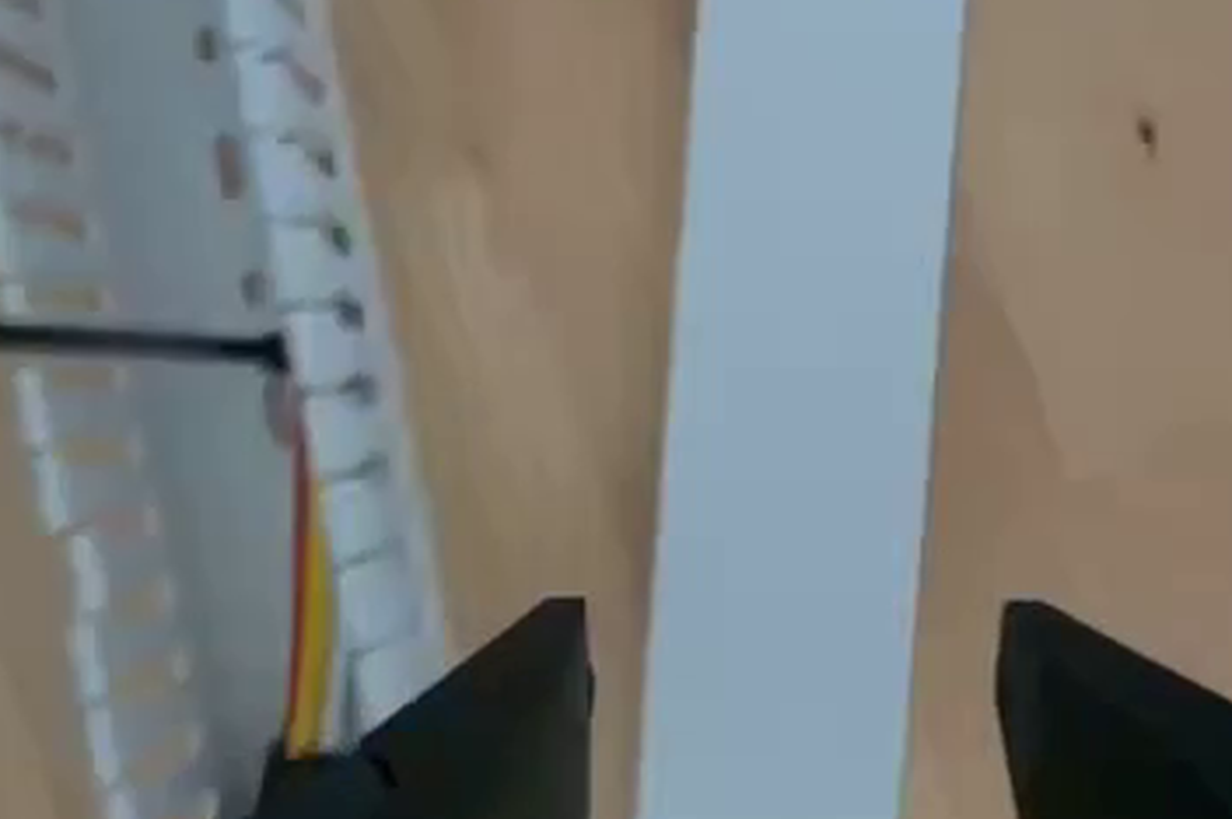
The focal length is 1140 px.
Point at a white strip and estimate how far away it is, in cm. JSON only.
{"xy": [813, 257], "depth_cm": 23.1}
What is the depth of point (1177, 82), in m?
0.23
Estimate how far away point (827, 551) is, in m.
0.23
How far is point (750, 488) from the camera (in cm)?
23.2
